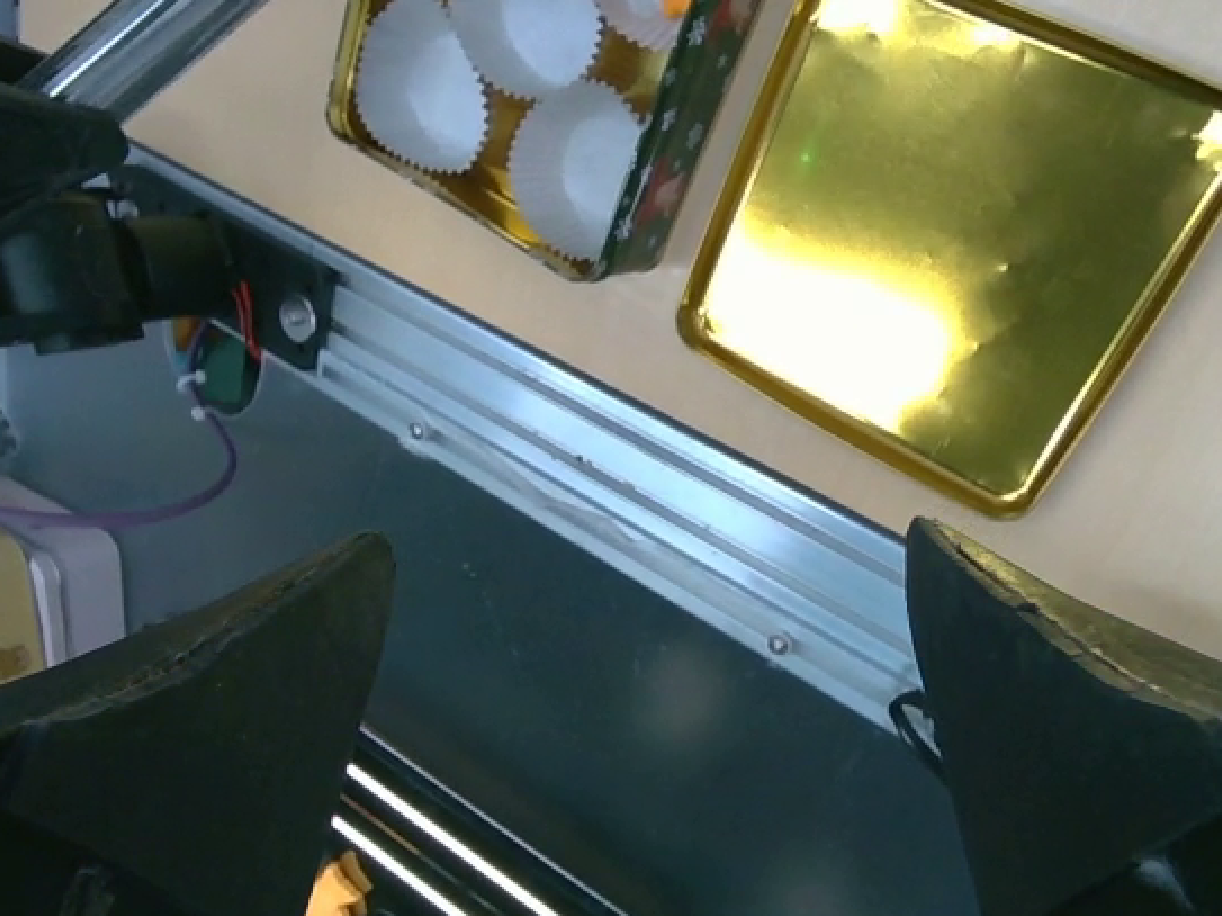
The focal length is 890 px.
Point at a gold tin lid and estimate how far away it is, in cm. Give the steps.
Position in the image: (975, 192)
Endpoints: (864, 448), (1050, 23)
Size in the image = sqrt((1050 - 864)**2 + (448 - 23)**2) = 464 px
True size ~ 17.7 cm
Depth = focal length * true size / size in the image = 890 * 17.7 / 464 = 34.0 cm
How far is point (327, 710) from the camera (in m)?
0.120
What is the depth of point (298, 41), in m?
0.493
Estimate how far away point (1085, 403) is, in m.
0.342
